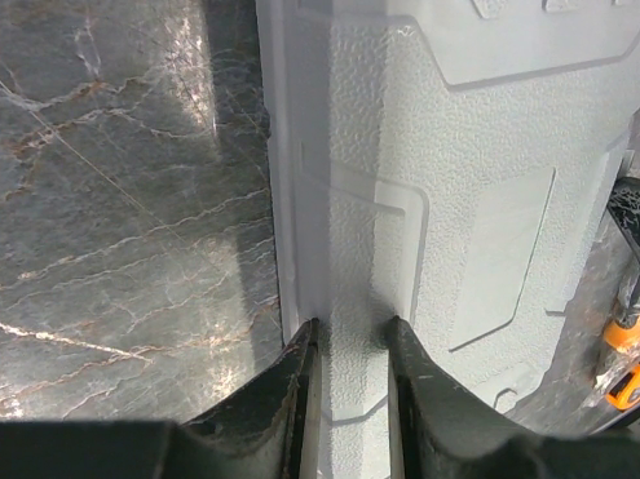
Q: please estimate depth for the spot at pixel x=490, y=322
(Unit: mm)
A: 172 mm
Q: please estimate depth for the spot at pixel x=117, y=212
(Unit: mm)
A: 140 mm
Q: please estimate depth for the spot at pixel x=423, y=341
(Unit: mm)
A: 157 mm
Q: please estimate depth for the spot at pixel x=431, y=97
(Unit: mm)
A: 110 mm
